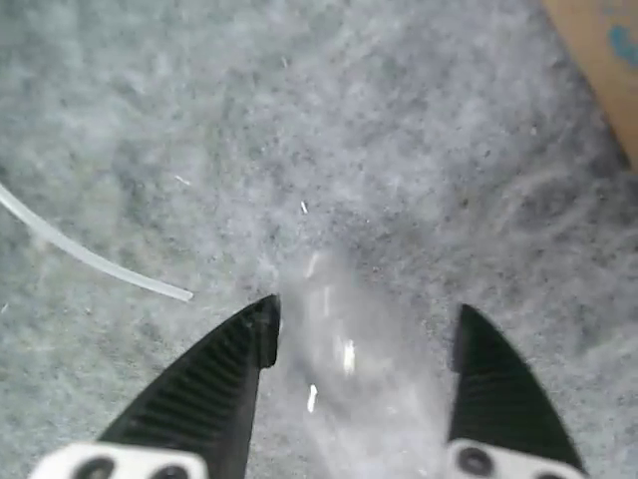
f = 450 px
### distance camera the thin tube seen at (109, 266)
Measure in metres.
0.136 m

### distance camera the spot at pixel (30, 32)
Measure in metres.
0.107 m

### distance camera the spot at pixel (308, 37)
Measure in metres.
0.108 m

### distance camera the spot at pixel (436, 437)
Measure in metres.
0.172 m

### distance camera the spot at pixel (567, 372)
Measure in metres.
0.157 m

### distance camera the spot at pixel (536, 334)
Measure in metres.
0.149 m

